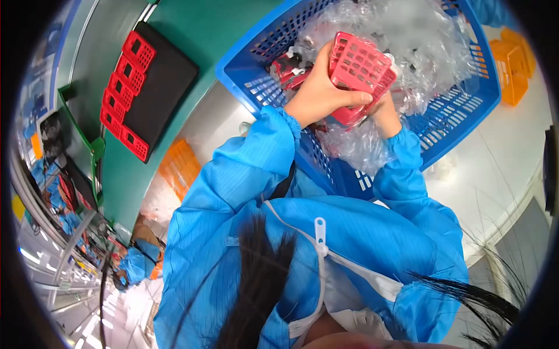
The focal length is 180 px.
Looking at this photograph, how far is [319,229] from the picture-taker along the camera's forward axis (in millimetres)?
154

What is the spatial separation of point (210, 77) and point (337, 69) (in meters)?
0.289

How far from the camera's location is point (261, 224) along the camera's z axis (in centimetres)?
17.3

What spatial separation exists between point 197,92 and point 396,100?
58.7cm

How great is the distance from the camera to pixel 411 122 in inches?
18.60

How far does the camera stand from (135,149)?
390 millimetres

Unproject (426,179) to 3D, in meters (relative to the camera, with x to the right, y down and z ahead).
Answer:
(0.931, 0.058, 0.905)

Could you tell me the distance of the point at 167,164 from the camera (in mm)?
1042

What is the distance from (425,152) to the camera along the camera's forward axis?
1.190 ft

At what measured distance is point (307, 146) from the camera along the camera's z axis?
44.3cm

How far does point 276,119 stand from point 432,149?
41.4cm

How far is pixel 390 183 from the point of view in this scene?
28.5 cm

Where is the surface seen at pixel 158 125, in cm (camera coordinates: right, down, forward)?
(-32.2, -11.4, 36.6)

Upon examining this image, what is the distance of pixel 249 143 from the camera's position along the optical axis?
226 millimetres

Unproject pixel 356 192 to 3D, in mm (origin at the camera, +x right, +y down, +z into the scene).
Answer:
(202, 63, 474)
